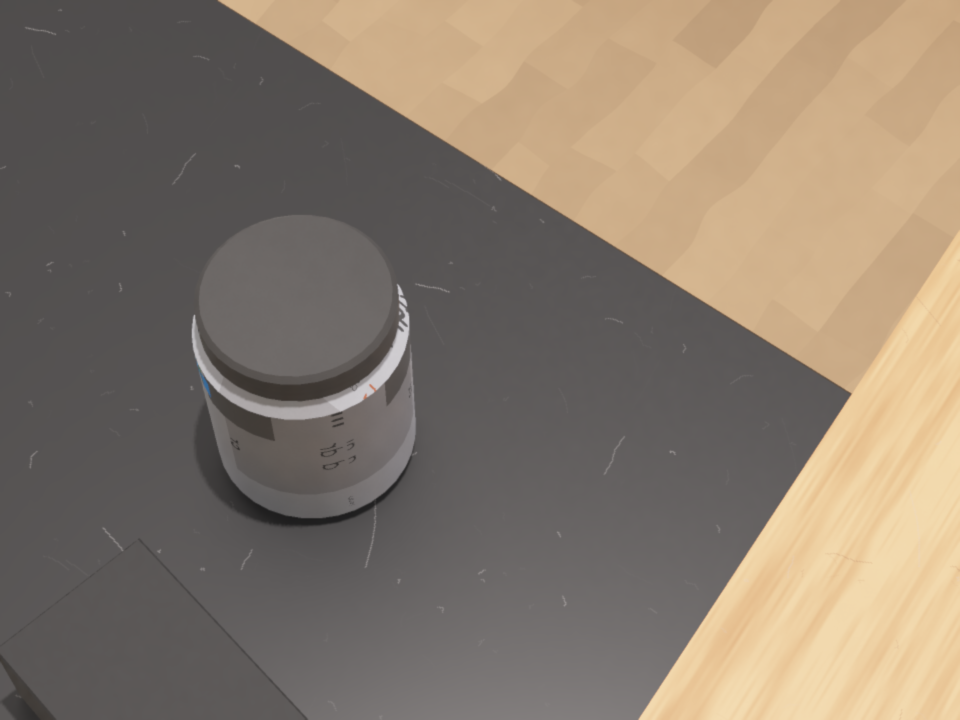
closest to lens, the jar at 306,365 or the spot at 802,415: the jar at 306,365
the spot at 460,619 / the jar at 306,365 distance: 12 cm
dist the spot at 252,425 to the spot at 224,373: 2 cm
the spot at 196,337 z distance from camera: 64 cm
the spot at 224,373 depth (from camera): 62 cm
